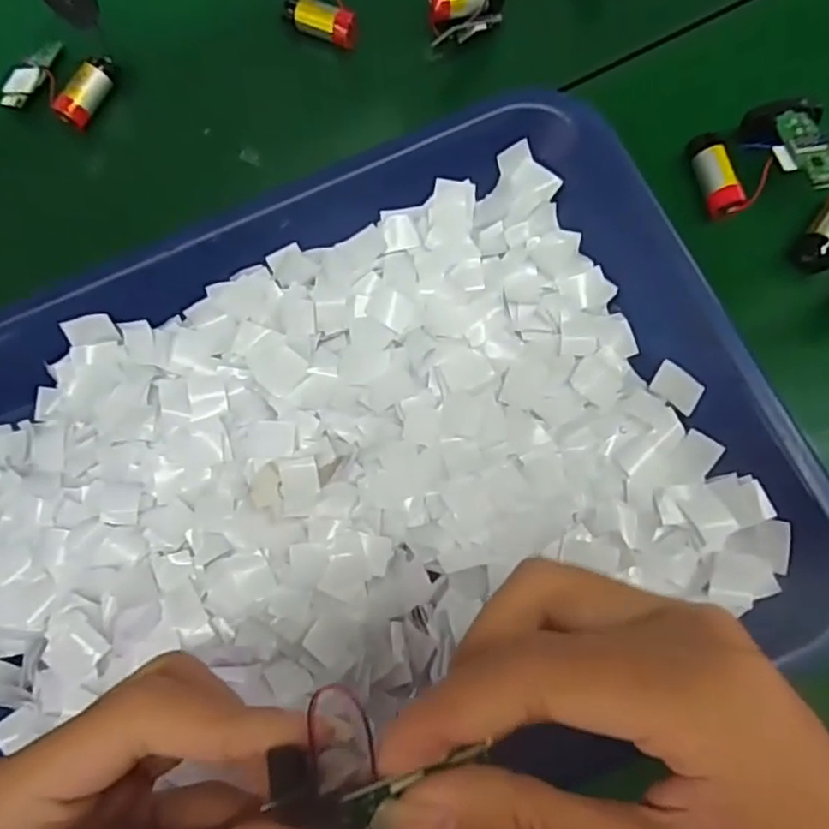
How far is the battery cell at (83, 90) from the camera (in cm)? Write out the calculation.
Endpoints: (107, 57), (64, 121)
Actual size ~ 3.8 cm
Size in the image = sqrt((107 - 64)**2 + (121 - 57)**2) = 77 px
Focal length ~ 660 px
Distance = focal length * actual size / size in the image = 660 * 3.8 / 77 = 32.6 cm
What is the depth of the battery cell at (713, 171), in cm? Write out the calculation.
Endpoints: (703, 134), (731, 214)
Actual size ~ 3.8 cm
Size in the image = sqrt((731 - 703)**2 + (214 - 134)**2) = 85 px
Distance = focal length * actual size / size in the image = 660 * 3.8 / 85 = 29.5 cm
